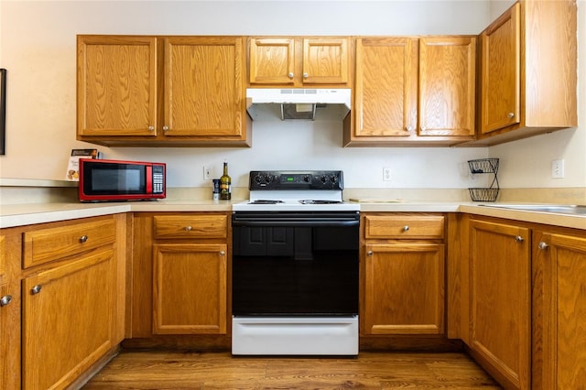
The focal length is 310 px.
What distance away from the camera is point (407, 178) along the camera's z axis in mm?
2297

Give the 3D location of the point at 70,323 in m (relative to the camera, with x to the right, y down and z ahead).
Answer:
(-0.93, 0.54, 1.28)

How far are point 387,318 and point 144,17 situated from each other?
2.66 meters

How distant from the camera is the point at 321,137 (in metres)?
2.29

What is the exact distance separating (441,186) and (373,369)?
1383 mm

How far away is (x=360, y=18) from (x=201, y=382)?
254 centimetres

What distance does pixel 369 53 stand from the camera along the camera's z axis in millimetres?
1936

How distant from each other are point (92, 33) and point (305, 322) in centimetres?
254

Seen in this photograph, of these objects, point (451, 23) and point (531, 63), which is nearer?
point (531, 63)

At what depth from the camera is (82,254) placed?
1.35 m

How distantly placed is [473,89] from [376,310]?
1493mm

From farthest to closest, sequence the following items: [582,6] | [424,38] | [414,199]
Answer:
1. [414,199]
2. [424,38]
3. [582,6]

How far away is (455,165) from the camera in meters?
2.29

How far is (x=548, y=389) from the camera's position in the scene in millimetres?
1116

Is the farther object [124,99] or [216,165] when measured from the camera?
[216,165]

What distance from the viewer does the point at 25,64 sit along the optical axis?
90.3 inches

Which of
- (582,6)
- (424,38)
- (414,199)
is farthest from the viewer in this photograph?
(414,199)

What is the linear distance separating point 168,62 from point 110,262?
1.24 m

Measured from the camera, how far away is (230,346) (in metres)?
1.76

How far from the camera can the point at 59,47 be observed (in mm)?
2289

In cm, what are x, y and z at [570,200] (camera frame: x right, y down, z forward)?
(147, 3, 161)

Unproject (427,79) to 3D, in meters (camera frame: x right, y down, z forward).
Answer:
(0.85, -0.73, 1.93)

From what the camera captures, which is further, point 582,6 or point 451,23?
point 451,23
